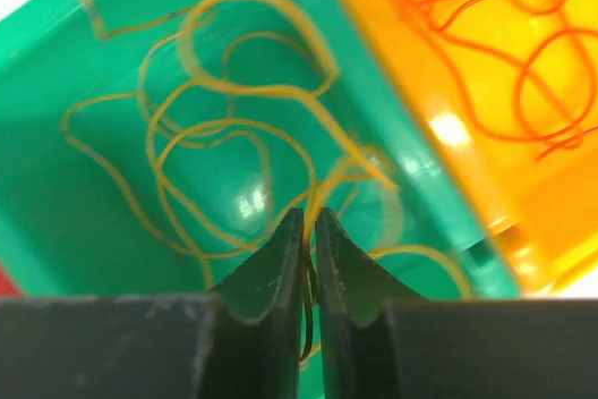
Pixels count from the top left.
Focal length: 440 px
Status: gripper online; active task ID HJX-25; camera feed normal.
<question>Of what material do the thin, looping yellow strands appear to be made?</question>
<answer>Rubber</answer>
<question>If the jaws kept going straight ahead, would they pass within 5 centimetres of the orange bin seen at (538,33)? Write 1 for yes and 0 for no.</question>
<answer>0</answer>
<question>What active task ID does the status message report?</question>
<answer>The active task ID is HJX-25.</answer>
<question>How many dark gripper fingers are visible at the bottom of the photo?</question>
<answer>Two</answer>
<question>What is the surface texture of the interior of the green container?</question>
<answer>Smooth and glossy</answer>
